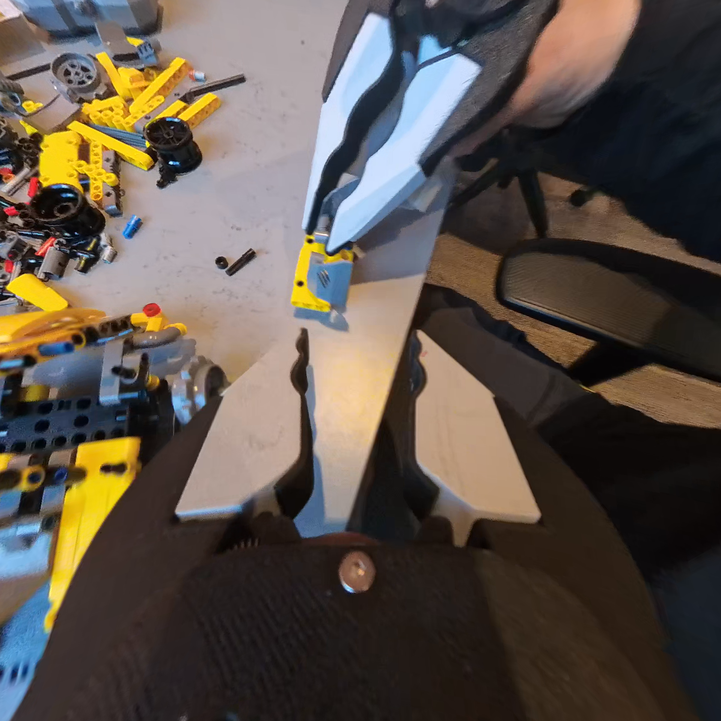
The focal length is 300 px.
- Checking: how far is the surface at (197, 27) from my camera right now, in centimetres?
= 28.1
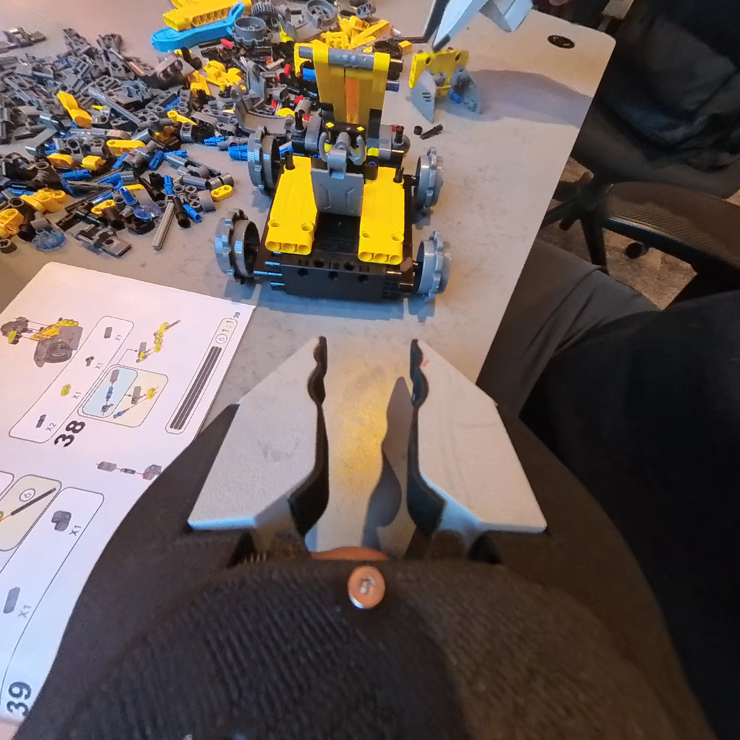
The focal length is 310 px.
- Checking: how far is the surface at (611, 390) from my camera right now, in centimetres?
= 20.1
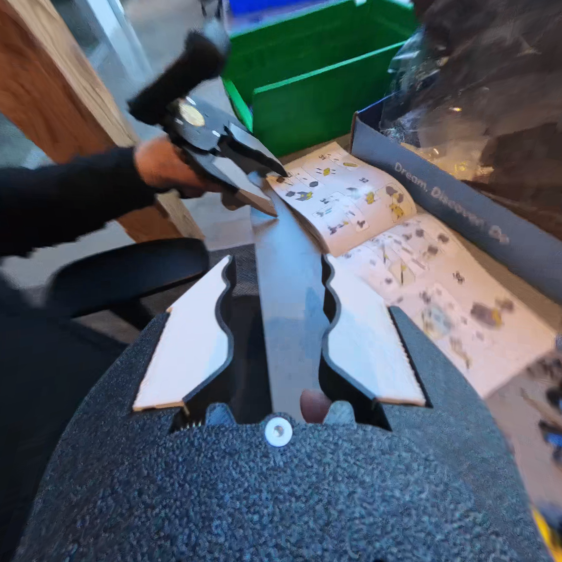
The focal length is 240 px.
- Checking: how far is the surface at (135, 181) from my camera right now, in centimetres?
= 29.9
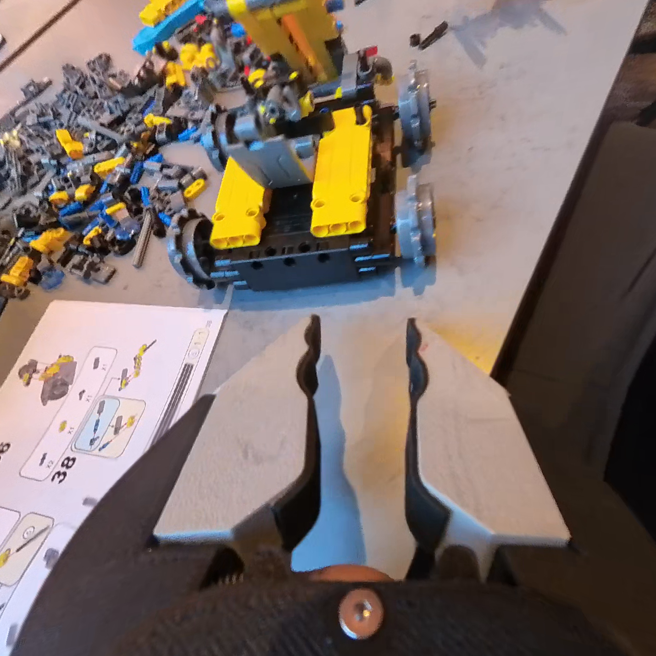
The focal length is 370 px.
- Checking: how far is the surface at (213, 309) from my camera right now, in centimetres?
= 21.0
